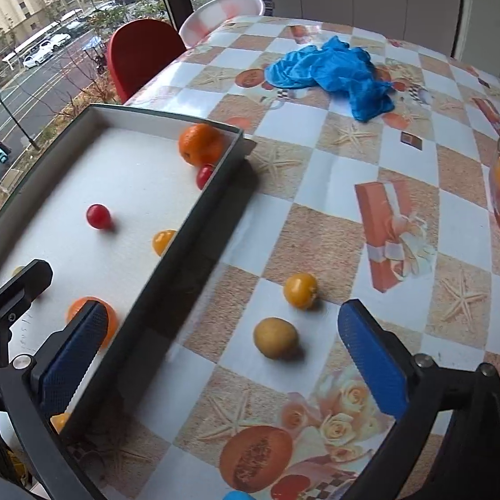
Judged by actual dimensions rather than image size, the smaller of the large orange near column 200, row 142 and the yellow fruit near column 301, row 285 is the yellow fruit.
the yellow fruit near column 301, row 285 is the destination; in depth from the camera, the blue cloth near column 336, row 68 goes closer
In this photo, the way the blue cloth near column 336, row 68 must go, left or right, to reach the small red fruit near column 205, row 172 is left.
